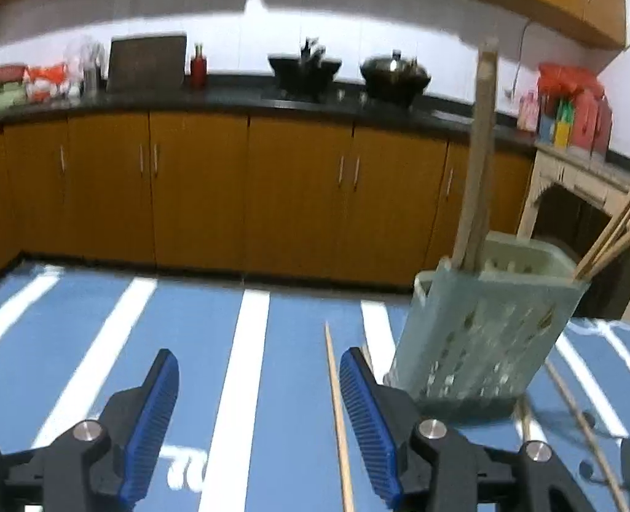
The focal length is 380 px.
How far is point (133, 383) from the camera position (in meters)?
0.28

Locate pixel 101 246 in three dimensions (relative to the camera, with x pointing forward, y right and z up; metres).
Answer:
(1.504, -0.953, 0.047)

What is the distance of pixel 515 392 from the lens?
29.3 centimetres

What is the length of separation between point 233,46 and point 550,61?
1827mm

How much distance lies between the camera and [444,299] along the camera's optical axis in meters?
0.23

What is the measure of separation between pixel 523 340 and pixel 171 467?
27.6 centimetres

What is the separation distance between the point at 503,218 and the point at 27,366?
1.68m

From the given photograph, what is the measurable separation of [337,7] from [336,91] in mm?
458

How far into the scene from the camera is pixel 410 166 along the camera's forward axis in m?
1.41

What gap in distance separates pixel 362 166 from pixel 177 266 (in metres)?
0.89

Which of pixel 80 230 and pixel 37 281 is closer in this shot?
pixel 37 281

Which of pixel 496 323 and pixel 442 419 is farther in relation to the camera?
pixel 442 419

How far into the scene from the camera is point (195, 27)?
1.60 metres

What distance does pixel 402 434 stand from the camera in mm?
78

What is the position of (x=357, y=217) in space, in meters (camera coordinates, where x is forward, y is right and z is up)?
(1.499, 0.171, 0.154)

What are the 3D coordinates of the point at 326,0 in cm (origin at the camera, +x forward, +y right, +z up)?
(158.2, 10.1, 127.3)

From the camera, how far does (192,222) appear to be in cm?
147.5

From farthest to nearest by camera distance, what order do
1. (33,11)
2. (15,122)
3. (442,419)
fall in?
(33,11)
(15,122)
(442,419)

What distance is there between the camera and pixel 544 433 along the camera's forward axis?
11.06 inches

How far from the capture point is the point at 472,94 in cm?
181.2

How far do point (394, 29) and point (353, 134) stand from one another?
0.82 metres

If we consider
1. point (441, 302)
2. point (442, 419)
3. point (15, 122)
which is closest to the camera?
point (441, 302)
